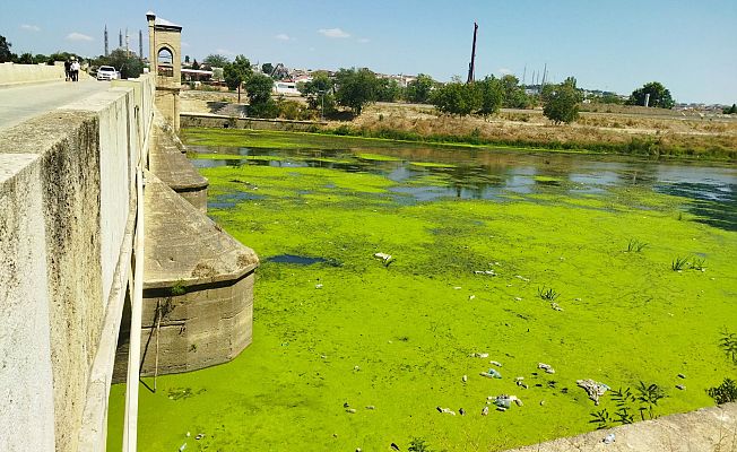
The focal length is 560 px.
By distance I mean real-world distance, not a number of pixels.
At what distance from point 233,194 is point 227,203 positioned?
1764 millimetres

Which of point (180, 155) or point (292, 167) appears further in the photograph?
point (292, 167)

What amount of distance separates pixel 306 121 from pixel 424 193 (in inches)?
1394

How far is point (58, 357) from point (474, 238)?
50.2 feet

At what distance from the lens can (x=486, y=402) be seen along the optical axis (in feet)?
25.3

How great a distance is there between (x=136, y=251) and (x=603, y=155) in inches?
2118

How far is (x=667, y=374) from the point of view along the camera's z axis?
898cm

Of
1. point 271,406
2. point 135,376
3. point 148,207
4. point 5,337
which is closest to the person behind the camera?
point 5,337

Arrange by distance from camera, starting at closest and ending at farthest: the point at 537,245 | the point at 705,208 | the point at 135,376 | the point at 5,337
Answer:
the point at 5,337, the point at 135,376, the point at 537,245, the point at 705,208

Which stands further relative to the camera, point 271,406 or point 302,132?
point 302,132

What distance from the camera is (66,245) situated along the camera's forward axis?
2.22 metres

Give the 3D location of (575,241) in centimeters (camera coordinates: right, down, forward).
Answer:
(649, 48, 1747)

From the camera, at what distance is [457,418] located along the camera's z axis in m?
7.29

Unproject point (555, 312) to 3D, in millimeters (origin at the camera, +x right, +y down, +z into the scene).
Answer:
(3774, 1744, 11266)

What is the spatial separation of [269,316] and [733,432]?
7.61 m

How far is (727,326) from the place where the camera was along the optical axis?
440 inches

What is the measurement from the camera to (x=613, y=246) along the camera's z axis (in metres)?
17.0

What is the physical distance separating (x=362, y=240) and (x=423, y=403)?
8322 millimetres

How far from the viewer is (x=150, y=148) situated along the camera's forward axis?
1625cm

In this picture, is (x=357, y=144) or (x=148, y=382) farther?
(x=357, y=144)

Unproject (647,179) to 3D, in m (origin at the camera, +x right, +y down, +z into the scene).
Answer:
(18.09, -3.04, 36.25)

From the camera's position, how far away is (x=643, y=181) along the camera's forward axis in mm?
34844

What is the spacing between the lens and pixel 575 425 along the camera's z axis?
7.32 metres
